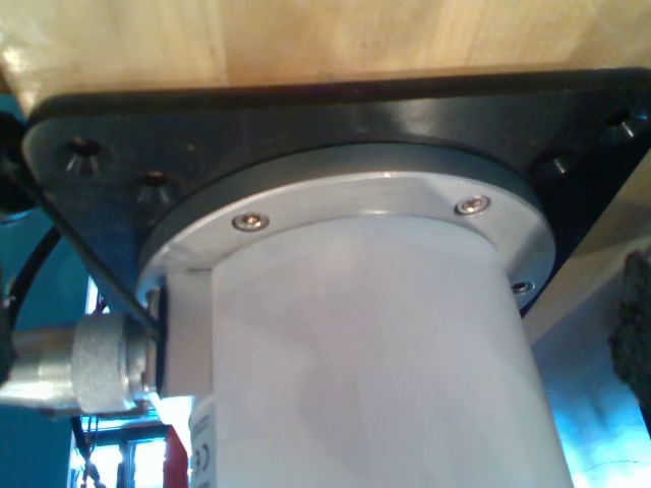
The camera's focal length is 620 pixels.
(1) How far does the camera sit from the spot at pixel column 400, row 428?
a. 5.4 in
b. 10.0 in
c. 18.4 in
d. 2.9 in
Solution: a
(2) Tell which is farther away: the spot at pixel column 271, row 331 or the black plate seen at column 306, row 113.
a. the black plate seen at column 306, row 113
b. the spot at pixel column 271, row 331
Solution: b
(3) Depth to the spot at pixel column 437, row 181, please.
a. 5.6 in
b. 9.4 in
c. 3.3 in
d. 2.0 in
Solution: a
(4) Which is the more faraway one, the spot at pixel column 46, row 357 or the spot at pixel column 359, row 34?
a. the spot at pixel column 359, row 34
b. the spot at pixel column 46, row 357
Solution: b
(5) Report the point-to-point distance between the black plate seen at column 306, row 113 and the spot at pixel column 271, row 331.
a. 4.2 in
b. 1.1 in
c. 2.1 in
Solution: c
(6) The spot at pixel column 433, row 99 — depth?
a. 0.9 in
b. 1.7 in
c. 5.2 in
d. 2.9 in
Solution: c
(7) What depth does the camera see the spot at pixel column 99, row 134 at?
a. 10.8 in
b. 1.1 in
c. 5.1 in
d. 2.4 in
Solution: c
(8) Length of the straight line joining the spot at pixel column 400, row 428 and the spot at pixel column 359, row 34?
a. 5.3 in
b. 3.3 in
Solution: b
